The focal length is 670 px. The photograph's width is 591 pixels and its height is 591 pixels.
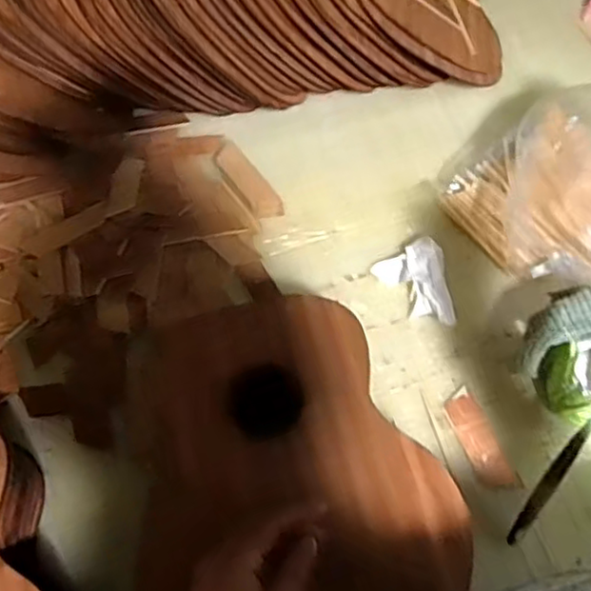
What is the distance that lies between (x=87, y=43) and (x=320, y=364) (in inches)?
16.97

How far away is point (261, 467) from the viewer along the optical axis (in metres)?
0.54

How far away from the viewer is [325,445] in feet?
1.76

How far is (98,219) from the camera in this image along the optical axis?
0.74 meters

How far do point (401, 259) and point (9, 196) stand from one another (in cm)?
45.8

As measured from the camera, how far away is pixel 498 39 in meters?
0.91

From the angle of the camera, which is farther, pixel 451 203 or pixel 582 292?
pixel 451 203

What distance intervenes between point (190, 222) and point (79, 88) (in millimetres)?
193

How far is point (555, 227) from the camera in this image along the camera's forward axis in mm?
723

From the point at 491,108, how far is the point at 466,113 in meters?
0.03

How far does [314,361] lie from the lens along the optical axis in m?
0.57

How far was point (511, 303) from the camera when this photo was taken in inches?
28.26

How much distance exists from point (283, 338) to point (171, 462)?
13.7cm

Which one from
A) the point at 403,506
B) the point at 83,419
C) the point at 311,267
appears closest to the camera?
the point at 403,506

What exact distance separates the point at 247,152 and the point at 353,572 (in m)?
0.49

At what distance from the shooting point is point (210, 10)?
0.72 meters

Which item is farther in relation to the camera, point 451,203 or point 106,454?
point 451,203

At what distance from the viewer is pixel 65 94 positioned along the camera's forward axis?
73.5cm

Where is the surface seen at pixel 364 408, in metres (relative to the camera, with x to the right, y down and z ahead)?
(0.056, 0.093, 0.556)

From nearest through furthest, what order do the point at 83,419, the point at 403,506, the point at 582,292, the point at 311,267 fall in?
the point at 403,506
the point at 582,292
the point at 83,419
the point at 311,267

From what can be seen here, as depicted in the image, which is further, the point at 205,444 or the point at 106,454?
the point at 106,454

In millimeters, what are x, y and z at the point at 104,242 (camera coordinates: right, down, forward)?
(-209, -58, 727)

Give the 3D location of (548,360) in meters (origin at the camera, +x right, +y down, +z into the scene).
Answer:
(0.238, 0.060, 0.636)
